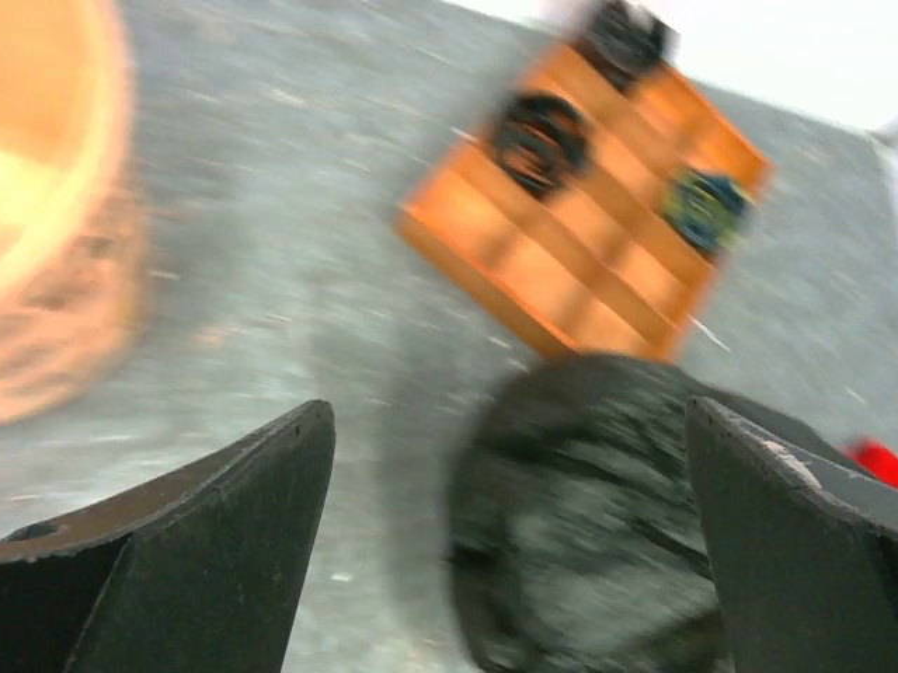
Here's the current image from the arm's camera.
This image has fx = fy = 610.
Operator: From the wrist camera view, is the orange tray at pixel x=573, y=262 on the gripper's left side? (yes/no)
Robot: no
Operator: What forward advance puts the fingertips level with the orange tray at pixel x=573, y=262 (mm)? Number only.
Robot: 333
